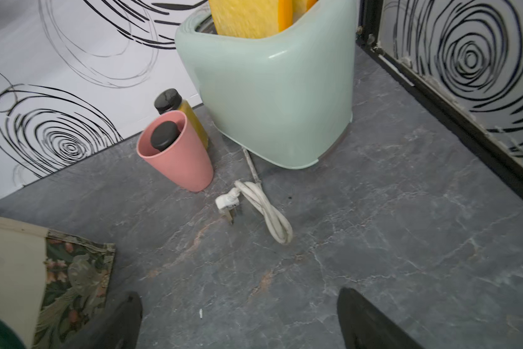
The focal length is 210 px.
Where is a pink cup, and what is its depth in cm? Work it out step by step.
Location: (177, 155)
Edge pixels: (163, 174), (196, 132)
Apparent span = √((196 - 163)² + (174 - 132)²) = 53 px
Real span ≈ 7.0 cm
Distance from the camera = focal length · real span / apparent span = 210 · 7.0 / 53 = 27.7 cm
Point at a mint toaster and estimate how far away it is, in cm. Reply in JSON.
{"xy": [276, 99], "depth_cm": 20.7}
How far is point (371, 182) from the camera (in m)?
0.25
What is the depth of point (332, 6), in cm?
17.7
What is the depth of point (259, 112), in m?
0.24
